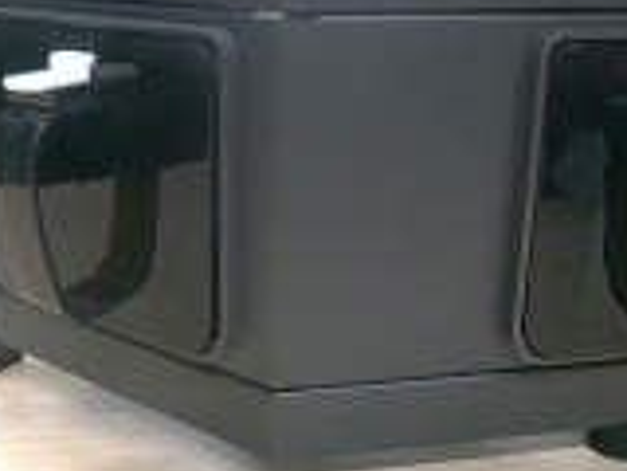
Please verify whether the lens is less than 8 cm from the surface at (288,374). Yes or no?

No

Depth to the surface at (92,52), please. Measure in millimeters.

Somewhere near 162 mm.

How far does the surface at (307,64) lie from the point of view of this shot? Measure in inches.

It's 5.7 in away.

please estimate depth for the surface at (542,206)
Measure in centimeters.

The surface at (542,206) sits about 17.0 cm away.

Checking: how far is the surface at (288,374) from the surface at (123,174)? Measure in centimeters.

Best guess: 5.0 cm.

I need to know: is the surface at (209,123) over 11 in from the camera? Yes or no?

No

